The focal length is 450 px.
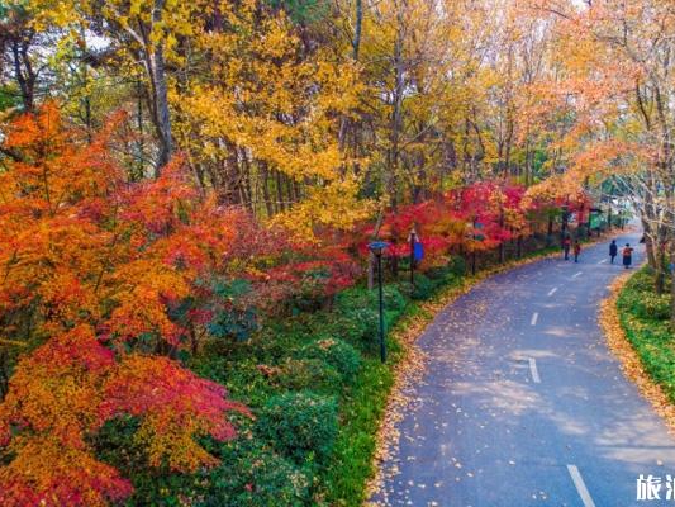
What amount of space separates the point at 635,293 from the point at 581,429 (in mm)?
11146

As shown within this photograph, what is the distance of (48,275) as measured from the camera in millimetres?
5448

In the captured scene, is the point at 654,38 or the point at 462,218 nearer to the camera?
the point at 654,38

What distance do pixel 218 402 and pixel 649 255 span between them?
21.8 meters

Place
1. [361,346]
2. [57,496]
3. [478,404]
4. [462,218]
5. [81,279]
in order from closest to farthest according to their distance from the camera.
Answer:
[57,496]
[81,279]
[478,404]
[361,346]
[462,218]

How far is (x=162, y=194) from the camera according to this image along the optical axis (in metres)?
6.79

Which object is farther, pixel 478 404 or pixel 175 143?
pixel 175 143

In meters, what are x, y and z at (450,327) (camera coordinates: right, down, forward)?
(3.98, 2.61, 15.88)

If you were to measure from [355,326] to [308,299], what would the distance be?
7.35 ft

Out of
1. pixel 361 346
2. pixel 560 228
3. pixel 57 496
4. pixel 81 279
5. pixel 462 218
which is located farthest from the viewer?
pixel 560 228

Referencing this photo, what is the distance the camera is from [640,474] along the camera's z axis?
758cm

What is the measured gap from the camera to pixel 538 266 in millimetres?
27551

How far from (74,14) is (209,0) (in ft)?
26.6

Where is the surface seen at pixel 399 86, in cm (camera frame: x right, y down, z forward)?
(209, -558, 1514)

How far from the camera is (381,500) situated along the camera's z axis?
7.27 m

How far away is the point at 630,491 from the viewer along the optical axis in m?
7.18

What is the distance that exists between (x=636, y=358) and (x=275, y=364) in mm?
10067

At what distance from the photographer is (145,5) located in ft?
27.1

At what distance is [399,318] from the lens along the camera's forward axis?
645 inches

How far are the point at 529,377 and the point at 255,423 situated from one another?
7.48 meters

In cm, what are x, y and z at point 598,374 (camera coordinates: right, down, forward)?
(680, 315, 1163)

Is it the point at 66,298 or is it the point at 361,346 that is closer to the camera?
the point at 66,298

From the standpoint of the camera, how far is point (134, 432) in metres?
6.56
